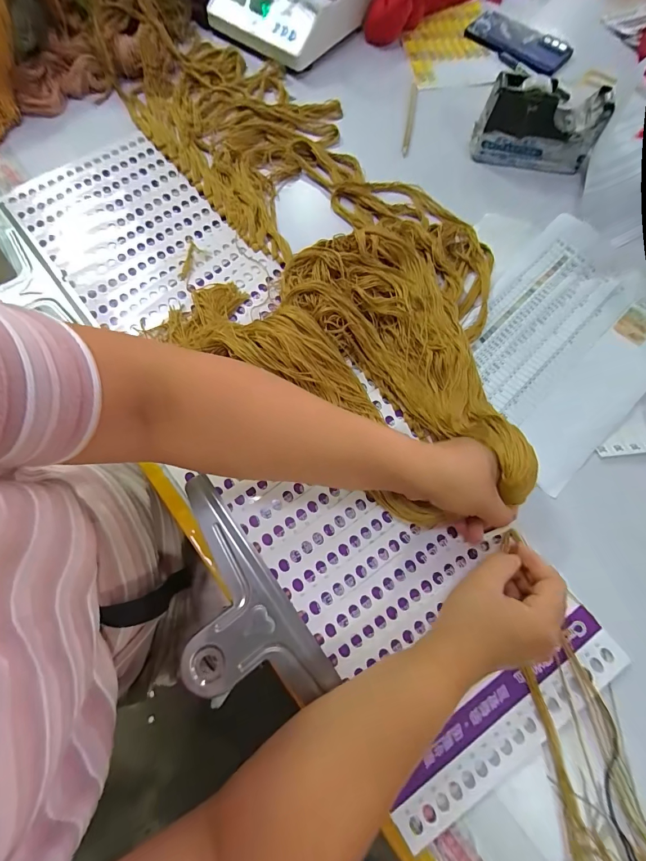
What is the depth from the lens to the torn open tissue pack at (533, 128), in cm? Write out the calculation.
Opposite edges: (479, 116), (602, 132)
True span across the line of sight ≈ 16.6 cm
Span in pixels = √((602 − 479)² + (132 − 116)²) = 124 px
Focal length ≈ 360 px
Depth = focal length × true span ÷ span in pixels = 360 × 16.6 ÷ 124 = 48.2 cm
